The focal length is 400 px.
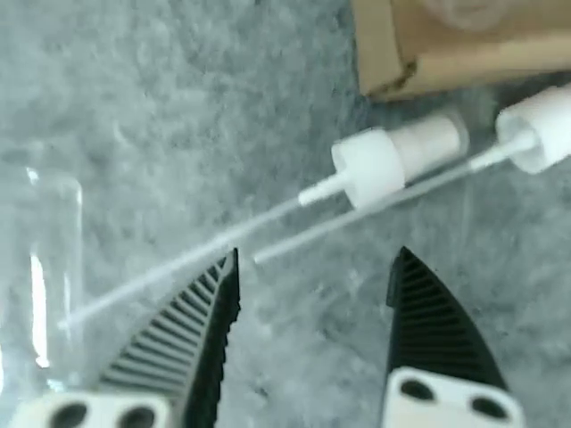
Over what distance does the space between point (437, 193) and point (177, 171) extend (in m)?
0.10

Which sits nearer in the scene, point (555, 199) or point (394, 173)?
point (394, 173)

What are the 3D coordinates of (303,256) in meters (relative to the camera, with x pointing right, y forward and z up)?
(0.008, 0.163, -0.016)

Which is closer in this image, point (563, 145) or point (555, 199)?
point (563, 145)

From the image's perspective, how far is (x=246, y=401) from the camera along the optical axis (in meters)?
0.17

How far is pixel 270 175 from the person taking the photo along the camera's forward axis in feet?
0.53

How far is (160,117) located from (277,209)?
0.06 m

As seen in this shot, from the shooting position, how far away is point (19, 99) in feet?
0.54

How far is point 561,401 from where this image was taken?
0.548 ft

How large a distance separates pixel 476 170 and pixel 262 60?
94 millimetres

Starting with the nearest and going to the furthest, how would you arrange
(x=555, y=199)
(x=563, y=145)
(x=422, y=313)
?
(x=422, y=313), (x=563, y=145), (x=555, y=199)

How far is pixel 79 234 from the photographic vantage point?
0.555 feet

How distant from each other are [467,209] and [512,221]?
0.062 ft

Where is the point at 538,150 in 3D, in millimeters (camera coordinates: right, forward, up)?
(89, 141, 23)

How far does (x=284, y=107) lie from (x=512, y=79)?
0.09 meters

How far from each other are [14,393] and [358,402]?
0.15 m

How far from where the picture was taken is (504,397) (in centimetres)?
7.1

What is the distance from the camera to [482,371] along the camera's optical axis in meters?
0.08

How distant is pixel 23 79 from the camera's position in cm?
16.3

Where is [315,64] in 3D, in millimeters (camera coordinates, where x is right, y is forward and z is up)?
(12, 157, 59)

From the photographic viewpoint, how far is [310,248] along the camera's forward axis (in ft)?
0.53

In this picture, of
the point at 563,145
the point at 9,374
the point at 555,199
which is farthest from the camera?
the point at 9,374

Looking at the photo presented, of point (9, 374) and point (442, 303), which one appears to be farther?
point (9, 374)
